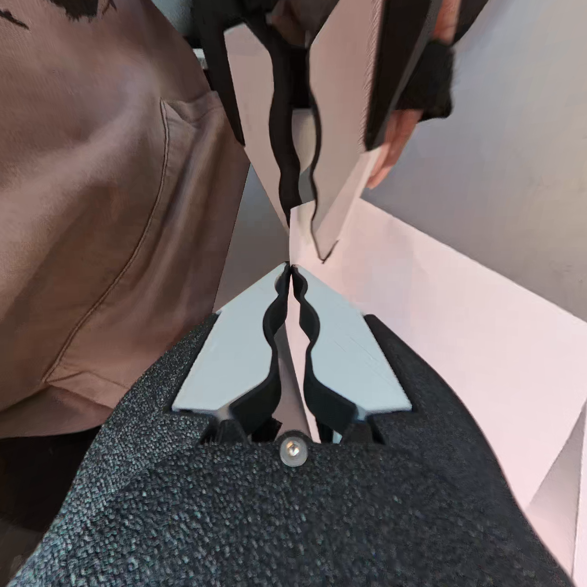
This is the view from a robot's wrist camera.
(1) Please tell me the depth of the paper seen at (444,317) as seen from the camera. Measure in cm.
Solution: ~17.9 cm
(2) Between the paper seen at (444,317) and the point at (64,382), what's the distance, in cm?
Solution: ~29.3 cm
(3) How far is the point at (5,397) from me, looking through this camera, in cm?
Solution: ~17.2 cm
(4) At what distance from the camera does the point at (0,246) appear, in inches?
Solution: ~5.1 in
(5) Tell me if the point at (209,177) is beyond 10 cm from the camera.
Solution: Yes
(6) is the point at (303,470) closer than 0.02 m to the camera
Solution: No
